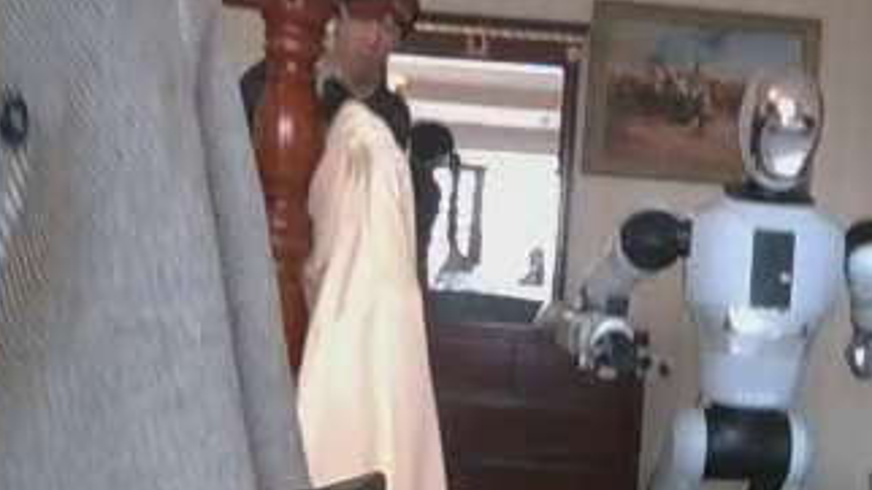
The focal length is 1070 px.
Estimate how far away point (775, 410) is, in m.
1.988
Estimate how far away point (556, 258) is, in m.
3.654
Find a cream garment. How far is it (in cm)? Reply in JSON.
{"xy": [366, 399], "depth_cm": 112.7}
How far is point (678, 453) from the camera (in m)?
2.023
